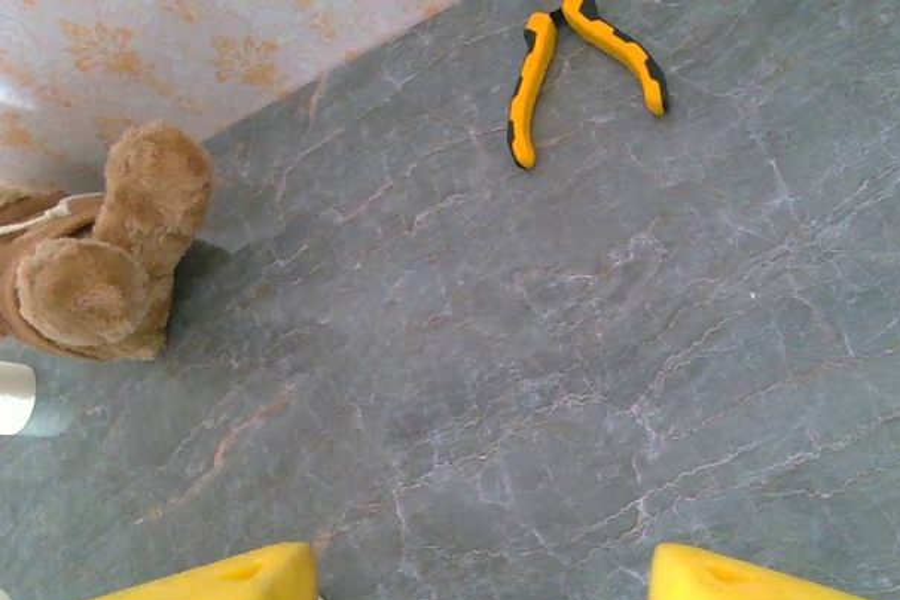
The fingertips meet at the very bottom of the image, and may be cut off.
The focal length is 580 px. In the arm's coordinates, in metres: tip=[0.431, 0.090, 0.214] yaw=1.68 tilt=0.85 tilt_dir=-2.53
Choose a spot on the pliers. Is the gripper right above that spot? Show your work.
Pliers: at (619, 45)
Where the gripper would land: (695, 532)
Gap right in the picture ≈ -0.013 m
Gap up in the picture ≈ 0.250 m
Picture right, in the arm's axes = (cos(yaw), sin(yaw)) = (cos(1.68), sin(1.68)) = (-0.109, 0.994)
Picture up, in the arm's axes = (-sin(yaw), cos(yaw)) = (-0.994, -0.109)
Move = gap right × picture right + gap up × picture up = -0.013 × (-0.109, 0.994) + 0.250 × (-0.994, -0.109) = (-0.247, -0.040) m
Goal = tip + move = (0.431, 0.090) + (-0.247, -0.040) = (0.184, 0.050) m
Distance to move = √((-0.247)² + (-0.040)²) = 0.250 m
Lined up (within 0.02 m)? 0.250 ≥ 0.02, so no
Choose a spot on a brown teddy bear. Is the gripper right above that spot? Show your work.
Brown teddy bear: at (91, 259)
Where the gripper would land: (695, 532)
Gap right in the picture ≈ -0.296 m
Gap up in the picture ≈ 0.148 m
Picture right, in the arm's axes = (cos(yaw), sin(yaw)) = (cos(1.68), sin(1.68)) = (-0.109, 0.994)
Picture up, in the arm's axes = (-sin(yaw), cos(yaw)) = (-0.994, -0.109)
Move = gap right × picture right + gap up × picture up = -0.296 × (-0.109, 0.994) + 0.148 × (-0.994, -0.109) = (-0.115, -0.310) m
Goal = tip + move = (0.431, 0.090) + (-0.115, -0.310) = (0.316, -0.220) m
Distance to move = √((-0.115)² + (-0.310)²) = 0.331 m
Lined up (within 0.02 m)? 0.331 ≥ 0.02, so no
